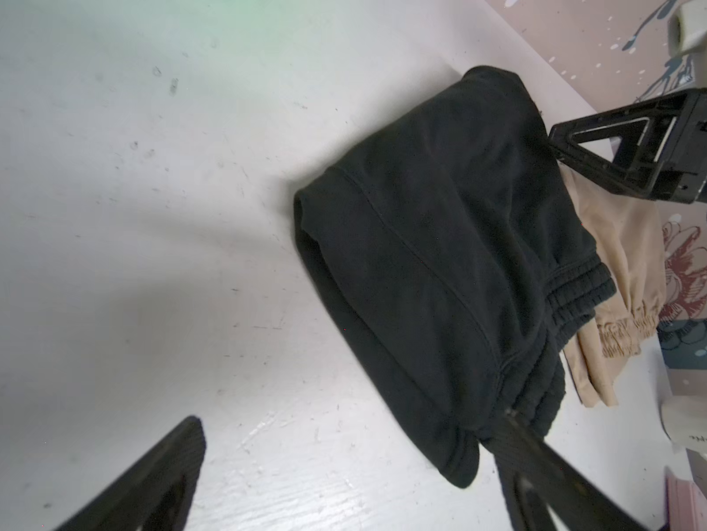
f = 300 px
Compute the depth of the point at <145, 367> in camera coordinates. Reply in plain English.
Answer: 14.3cm or so.
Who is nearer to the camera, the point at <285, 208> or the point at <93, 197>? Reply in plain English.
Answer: The point at <93, 197>.
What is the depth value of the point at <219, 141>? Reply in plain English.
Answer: About 18.5cm from the camera.
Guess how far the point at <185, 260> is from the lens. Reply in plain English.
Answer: 16.1cm or so.
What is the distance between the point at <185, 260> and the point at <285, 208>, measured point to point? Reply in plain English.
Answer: approx 6.9cm
